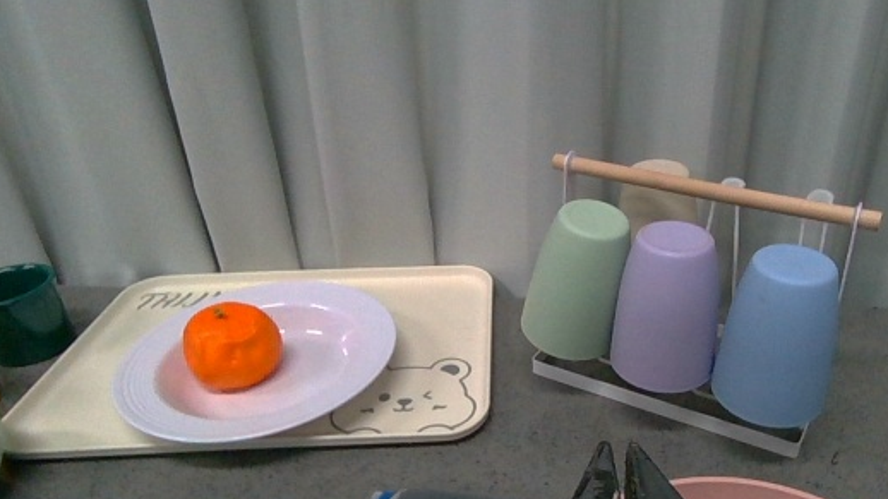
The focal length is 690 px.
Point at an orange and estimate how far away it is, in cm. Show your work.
Location: (232, 345)
Opposite edges: (233, 302), (233, 390)
Size in the image = 390 - 302 = 88 px
Real size ~ 7.2 cm
Distance = focal length * real size / size in the image = 690 * 7.2 / 88 = 56.5 cm
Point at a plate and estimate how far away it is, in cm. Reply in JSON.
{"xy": [335, 328], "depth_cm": 63.8}
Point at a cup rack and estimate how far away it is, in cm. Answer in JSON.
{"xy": [698, 408], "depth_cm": 54.0}
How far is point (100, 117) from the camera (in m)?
0.623
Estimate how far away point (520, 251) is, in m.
0.705
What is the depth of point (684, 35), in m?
0.588
